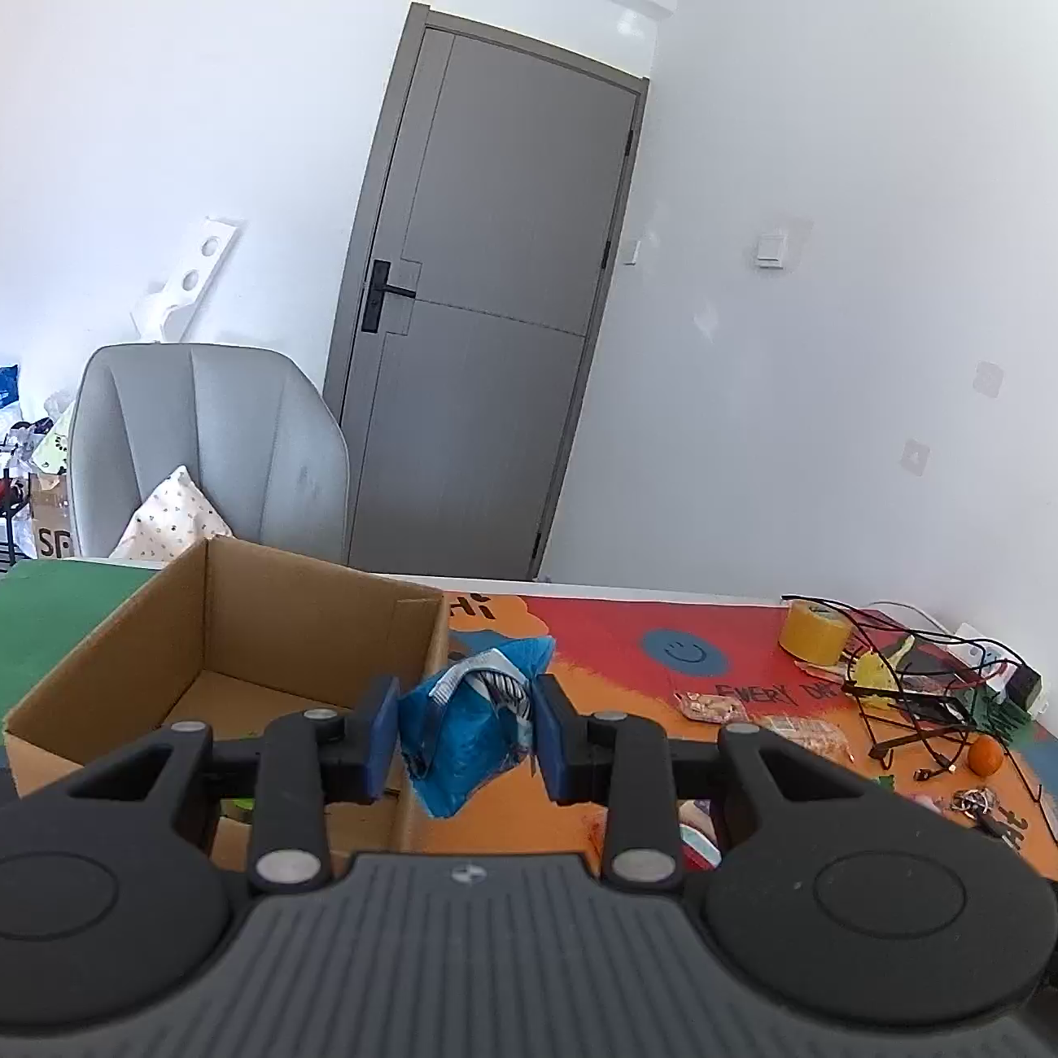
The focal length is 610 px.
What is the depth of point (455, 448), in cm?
199.8
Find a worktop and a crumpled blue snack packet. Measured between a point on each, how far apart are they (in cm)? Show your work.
Worktop: pixel (605, 652), depth ~ 52.4 cm
Crumpled blue snack packet: pixel (474, 723), depth ~ 13.3 cm
Offset in the image plane ~ 13.3 cm
Depth offset = 52.4 - 13.3 = 39.1 cm
Straight-line distance = sqrt(offset in the image plane**2 + depth offset**2) = sqrt(13.3**2 + 39.1**2) = 41.3 cm
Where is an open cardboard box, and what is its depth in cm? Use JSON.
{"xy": [246, 652], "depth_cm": 36.0}
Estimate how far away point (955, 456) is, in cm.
72.7
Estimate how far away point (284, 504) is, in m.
0.939
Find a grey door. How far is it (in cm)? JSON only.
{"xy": [489, 325], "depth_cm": 186.6}
